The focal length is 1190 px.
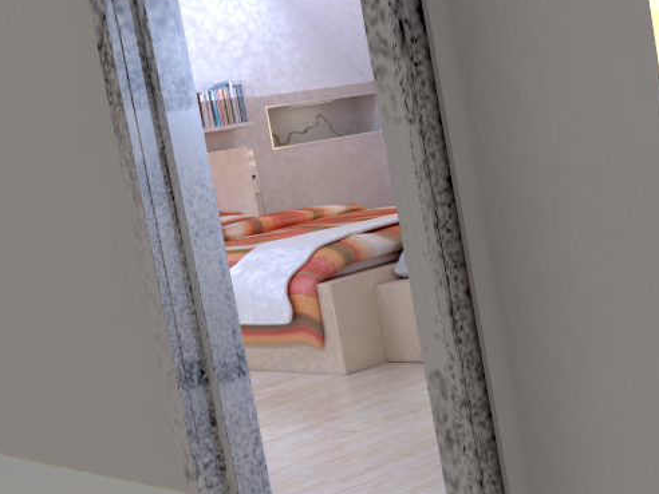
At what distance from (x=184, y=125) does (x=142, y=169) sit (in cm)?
15

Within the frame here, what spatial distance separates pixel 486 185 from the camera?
2.20 meters

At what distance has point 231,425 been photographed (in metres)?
2.91

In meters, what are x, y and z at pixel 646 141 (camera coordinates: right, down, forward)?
(0.51, -0.17, 1.91)

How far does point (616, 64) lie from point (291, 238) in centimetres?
320

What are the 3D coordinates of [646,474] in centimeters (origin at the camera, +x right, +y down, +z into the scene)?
(55, 39, 203)

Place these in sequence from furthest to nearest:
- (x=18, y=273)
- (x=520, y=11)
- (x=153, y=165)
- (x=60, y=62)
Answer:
1. (x=18, y=273)
2. (x=60, y=62)
3. (x=153, y=165)
4. (x=520, y=11)

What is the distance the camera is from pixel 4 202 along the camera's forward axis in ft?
12.6

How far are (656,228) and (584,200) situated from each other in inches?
5.9

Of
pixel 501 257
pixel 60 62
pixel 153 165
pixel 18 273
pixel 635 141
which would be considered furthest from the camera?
pixel 18 273

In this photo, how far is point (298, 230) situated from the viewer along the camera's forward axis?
5.68 m

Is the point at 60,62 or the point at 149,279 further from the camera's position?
the point at 60,62

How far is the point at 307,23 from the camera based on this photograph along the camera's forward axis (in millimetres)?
8345

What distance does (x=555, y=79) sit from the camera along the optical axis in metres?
2.03

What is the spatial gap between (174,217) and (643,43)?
4.43ft

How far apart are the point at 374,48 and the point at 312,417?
2.01 m

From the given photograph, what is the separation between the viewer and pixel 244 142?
7965mm

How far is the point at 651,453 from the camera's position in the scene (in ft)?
6.61

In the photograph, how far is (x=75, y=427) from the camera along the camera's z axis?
12.4 feet

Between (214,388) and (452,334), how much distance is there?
95 cm

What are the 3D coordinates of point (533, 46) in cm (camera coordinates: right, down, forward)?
(35, -35, 205)

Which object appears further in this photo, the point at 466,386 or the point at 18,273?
the point at 18,273

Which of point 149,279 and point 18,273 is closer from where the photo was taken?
point 149,279
